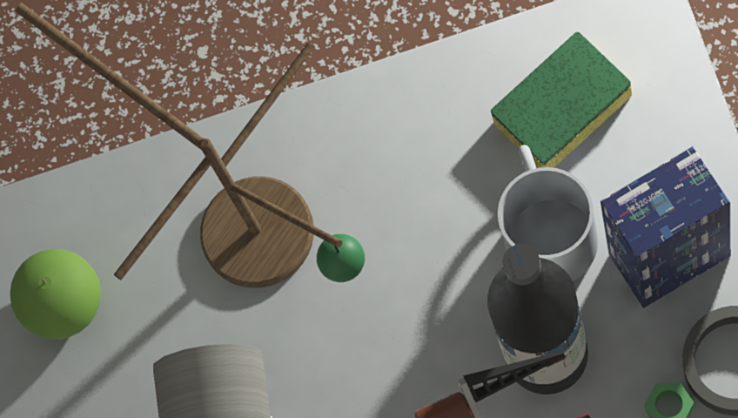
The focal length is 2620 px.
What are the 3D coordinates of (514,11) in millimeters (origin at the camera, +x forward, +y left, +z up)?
(3480, -194, 262)

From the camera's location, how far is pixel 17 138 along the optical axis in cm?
352.1

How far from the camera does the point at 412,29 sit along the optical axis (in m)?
3.49

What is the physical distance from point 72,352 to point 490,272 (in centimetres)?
40.0

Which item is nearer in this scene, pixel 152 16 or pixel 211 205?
pixel 211 205

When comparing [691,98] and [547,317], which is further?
[691,98]

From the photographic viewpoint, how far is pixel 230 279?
8.044 ft

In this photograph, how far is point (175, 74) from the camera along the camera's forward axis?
351.8 cm

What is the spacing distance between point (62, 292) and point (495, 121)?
0.43 meters

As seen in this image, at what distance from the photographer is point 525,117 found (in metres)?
2.44

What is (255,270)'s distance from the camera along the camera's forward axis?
244.9 cm

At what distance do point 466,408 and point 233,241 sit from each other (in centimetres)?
42.0

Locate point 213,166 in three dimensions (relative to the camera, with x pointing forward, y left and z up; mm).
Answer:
(2268, 134, 37)

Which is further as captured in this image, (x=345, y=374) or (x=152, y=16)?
(x=152, y=16)

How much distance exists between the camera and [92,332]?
8.092 ft

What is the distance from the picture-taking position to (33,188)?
2519 millimetres

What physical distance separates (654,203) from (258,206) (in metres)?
0.41
